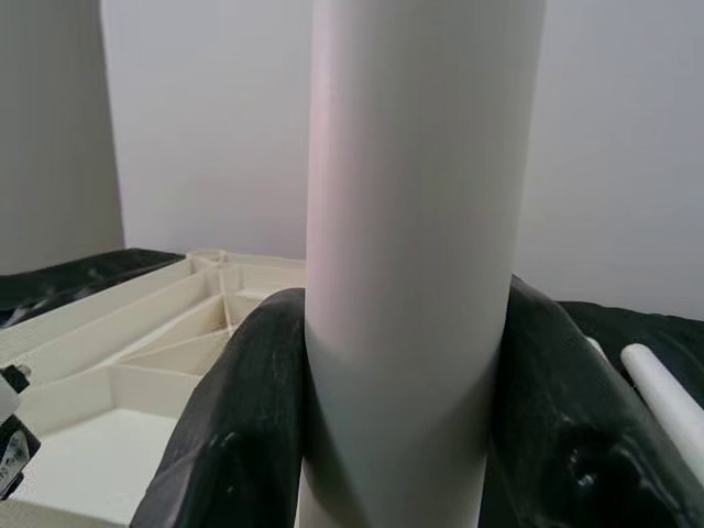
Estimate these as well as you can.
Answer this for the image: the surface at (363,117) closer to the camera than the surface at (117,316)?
yes

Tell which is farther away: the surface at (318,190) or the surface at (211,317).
the surface at (211,317)

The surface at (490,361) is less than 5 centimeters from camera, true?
no

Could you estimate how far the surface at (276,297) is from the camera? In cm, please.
7.9 centimeters

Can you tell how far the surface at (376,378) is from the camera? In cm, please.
6.5 centimeters

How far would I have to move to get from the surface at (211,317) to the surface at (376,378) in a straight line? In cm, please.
41.2 centimeters

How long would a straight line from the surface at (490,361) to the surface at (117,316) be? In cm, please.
40.7 centimeters

